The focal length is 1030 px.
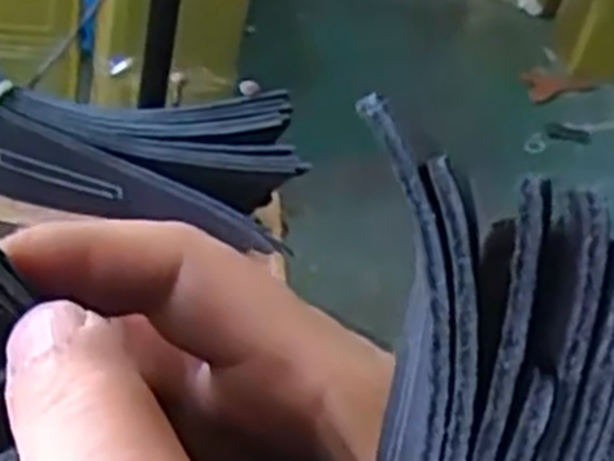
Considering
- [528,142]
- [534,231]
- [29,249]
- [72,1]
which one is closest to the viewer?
[534,231]

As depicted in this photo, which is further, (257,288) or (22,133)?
(22,133)

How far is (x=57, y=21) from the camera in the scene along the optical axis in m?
1.507

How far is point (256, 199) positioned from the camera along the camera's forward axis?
433 mm

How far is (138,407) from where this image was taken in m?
0.113

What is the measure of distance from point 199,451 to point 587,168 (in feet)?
6.443

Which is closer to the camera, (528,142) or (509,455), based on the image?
(509,455)

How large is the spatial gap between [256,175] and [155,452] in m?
0.321

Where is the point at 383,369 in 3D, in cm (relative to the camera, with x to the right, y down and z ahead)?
(1.4, 2.7, 20.0)

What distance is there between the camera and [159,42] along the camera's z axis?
61.93 inches

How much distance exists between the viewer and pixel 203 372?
0.207m

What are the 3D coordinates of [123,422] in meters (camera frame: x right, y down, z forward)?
(-0.020, 0.021, 0.110)

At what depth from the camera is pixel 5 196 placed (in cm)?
42.4

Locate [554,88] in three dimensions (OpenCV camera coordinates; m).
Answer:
(0.528, -0.304, 2.316)

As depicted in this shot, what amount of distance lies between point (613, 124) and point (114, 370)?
2.225 m

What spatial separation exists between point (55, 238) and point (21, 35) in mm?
1418

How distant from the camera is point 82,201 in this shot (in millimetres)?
423

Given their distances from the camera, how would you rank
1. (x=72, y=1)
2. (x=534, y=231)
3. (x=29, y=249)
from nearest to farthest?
(x=534, y=231), (x=29, y=249), (x=72, y=1)

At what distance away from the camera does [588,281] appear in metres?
0.110

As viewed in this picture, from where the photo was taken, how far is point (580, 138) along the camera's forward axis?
2188 millimetres

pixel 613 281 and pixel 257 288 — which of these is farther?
pixel 257 288

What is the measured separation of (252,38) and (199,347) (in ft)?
6.684
